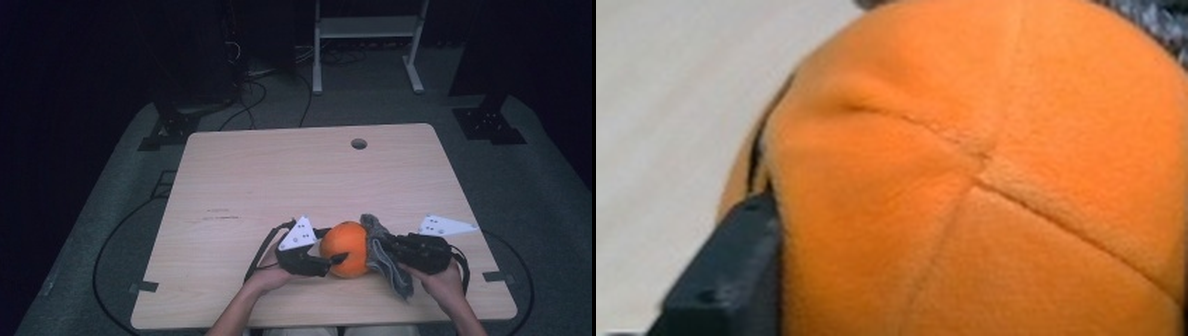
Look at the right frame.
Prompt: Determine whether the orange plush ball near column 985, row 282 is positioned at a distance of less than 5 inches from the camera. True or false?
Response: True

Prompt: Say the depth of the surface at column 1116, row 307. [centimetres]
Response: About 7.9 centimetres.

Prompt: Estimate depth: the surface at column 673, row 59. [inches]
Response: About 14.0 inches from the camera.

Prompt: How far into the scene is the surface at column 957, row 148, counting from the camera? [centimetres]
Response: Approximately 8.1 centimetres.

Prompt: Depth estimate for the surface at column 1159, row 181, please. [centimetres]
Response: Depth: 8.4 centimetres.

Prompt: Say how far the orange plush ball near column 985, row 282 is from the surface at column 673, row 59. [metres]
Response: My estimate is 0.313 metres.

